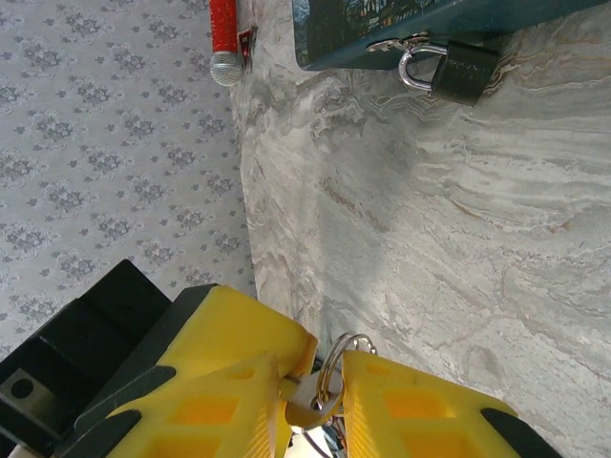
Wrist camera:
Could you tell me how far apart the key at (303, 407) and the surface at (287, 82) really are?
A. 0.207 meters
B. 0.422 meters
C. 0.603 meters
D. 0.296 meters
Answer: B. 0.422 meters
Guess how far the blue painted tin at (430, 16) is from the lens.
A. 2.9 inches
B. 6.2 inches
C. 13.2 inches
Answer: B. 6.2 inches
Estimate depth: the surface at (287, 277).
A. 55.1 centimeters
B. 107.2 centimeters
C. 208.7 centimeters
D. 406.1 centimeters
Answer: A. 55.1 centimeters
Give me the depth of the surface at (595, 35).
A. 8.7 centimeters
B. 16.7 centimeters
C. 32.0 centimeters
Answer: B. 16.7 centimeters
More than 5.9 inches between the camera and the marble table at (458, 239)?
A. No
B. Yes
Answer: B. Yes
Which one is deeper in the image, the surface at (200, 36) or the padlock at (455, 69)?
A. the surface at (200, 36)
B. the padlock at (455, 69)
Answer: A. the surface at (200, 36)
